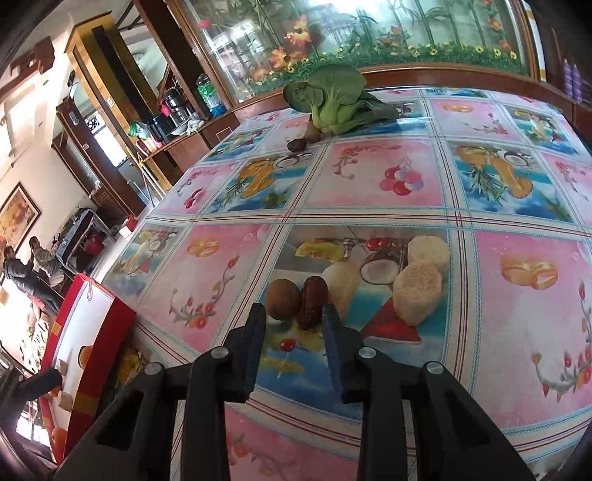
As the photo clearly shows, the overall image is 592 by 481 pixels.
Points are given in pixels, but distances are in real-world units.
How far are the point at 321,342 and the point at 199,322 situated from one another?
3.78 inches

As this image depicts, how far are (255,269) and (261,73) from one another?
1251mm

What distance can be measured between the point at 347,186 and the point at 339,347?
5.98 inches

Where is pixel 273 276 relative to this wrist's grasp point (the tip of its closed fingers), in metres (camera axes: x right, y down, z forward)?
(-0.015, -0.018, 0.032)

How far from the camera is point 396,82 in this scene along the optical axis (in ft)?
2.390

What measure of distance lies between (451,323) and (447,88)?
0.418 metres

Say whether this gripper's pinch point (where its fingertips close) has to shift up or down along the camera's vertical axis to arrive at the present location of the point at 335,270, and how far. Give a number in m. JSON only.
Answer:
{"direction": "up", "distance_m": 0.024}

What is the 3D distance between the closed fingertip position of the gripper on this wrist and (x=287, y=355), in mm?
25

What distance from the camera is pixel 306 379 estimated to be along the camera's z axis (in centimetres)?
10.6

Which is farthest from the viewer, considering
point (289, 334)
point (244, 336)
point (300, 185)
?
point (300, 185)

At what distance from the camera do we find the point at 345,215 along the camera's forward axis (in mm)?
173

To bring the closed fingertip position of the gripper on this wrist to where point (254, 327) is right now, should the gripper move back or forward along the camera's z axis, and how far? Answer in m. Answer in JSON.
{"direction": "back", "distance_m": 0.035}

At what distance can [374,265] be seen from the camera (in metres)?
0.135

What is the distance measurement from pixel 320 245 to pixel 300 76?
1.140 m

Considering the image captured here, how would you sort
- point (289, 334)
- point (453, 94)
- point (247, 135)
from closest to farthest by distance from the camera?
point (289, 334)
point (453, 94)
point (247, 135)

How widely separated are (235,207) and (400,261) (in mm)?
182

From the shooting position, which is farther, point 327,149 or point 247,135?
point 247,135

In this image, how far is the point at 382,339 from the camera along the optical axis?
0.105m

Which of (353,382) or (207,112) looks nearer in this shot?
(353,382)

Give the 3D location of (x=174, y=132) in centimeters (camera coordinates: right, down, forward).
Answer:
(-77.0, -76.4, 118.9)

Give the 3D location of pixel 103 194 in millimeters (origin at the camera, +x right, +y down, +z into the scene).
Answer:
(-3062, -905, 2647)

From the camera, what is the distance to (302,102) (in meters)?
0.268

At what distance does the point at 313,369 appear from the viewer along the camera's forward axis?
4.26 inches

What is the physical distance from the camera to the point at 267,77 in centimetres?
96.0

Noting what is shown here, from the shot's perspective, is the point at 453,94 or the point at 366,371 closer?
the point at 366,371

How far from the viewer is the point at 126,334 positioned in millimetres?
168

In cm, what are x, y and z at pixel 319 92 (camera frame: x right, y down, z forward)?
(3.3, -20.5, 24.3)
